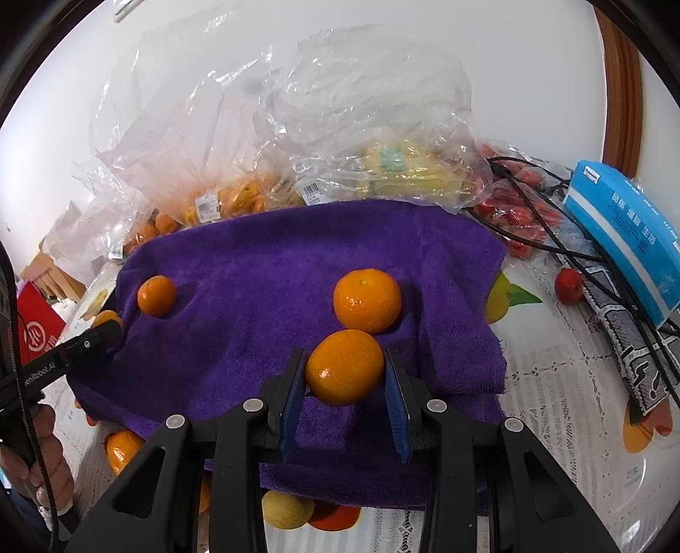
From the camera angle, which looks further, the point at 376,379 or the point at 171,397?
the point at 171,397

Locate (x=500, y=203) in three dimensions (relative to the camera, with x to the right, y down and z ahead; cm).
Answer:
(13.6, -7.5, 19.2)

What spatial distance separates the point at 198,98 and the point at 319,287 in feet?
0.639

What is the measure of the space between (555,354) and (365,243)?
0.170m

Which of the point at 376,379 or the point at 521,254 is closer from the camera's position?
the point at 376,379

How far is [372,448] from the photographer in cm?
11.2

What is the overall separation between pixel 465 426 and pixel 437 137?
17.7 cm

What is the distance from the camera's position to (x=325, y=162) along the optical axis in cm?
21.2

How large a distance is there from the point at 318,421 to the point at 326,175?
19.4 centimetres

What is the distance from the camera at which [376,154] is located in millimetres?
192

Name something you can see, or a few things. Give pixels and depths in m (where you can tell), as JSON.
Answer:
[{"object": "purple towel", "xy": [276, 255], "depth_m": 0.236}, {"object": "orange", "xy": [366, 300], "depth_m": 0.146}, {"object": "blue box", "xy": [629, 238]}]

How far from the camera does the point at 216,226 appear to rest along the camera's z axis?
244 mm

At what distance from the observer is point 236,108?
0.183 metres

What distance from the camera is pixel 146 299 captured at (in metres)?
0.191

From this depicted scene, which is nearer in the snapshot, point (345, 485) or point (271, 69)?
point (345, 485)

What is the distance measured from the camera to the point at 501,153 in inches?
9.34

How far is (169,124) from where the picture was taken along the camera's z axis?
15.6 cm

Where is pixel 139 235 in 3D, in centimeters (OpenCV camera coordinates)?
(-31.8, -8.4, 30.9)
